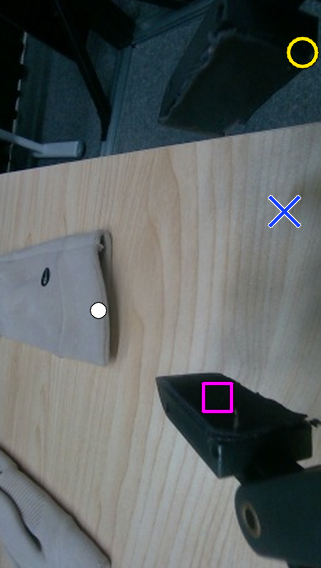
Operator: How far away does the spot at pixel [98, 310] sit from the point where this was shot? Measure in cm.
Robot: The range from the camera to the spot at pixel [98, 310] is 18.2 cm.
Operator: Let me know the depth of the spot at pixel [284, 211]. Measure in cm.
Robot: The distance between the lens and the spot at pixel [284, 211] is 11.8 cm.
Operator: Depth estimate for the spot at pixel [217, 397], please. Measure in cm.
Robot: The spot at pixel [217, 397] lies at roughly 7.9 cm from the camera.
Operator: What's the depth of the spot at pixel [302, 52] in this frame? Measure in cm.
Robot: Looking through the camera, the spot at pixel [302, 52] is about 6.4 cm away.
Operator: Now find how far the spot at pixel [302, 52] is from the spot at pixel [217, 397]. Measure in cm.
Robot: Between the spot at pixel [217, 397] and the spot at pixel [302, 52], the distance is 8.3 cm.
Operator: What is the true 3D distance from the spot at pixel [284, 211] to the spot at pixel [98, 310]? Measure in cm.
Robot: The segment joining the spot at pixel [284, 211] and the spot at pixel [98, 310] has a length of 11.7 cm.
